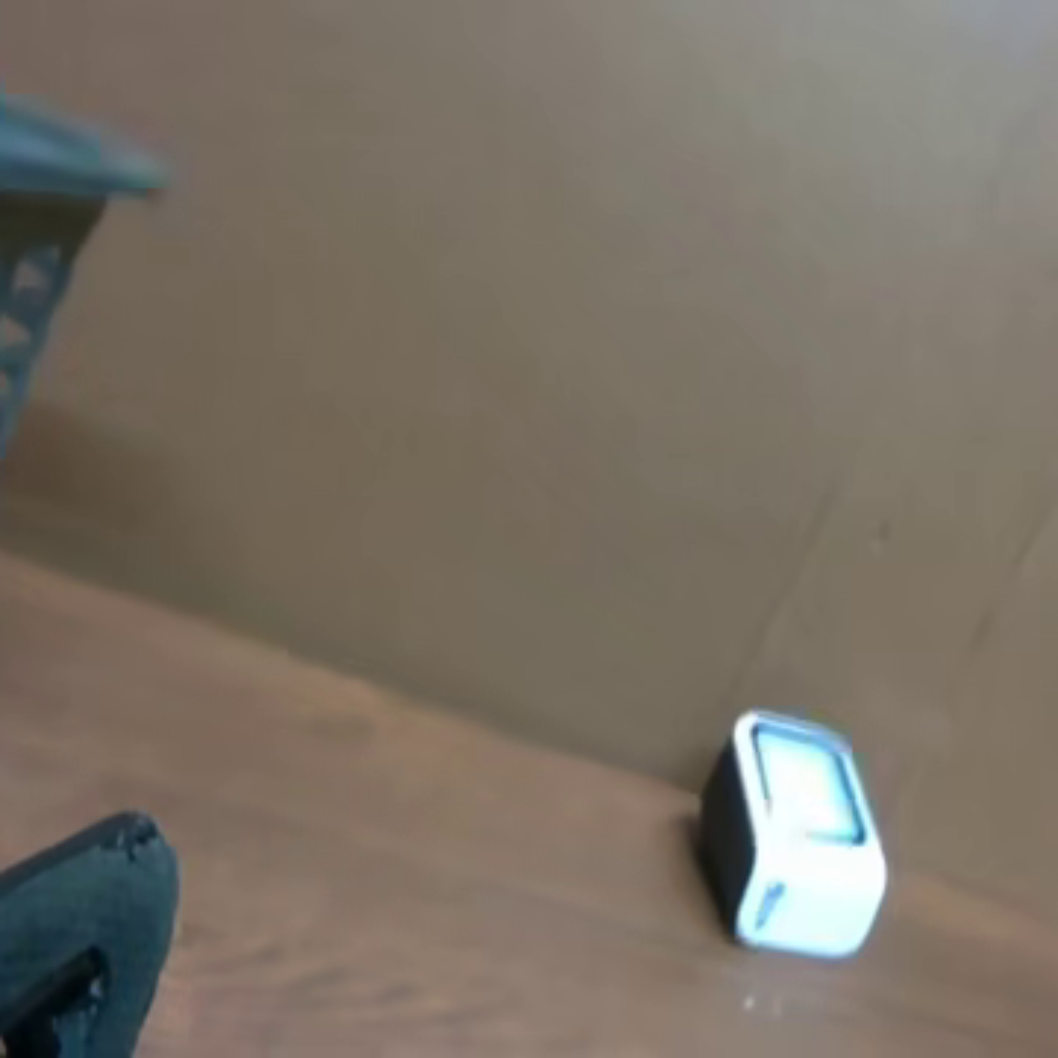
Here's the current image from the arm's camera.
A grasp on the white barcode scanner @ (792, 853) requires a jaw opening of about 4.4 in.
The range from the camera to the white barcode scanner @ (792, 853) is 21.5 in.
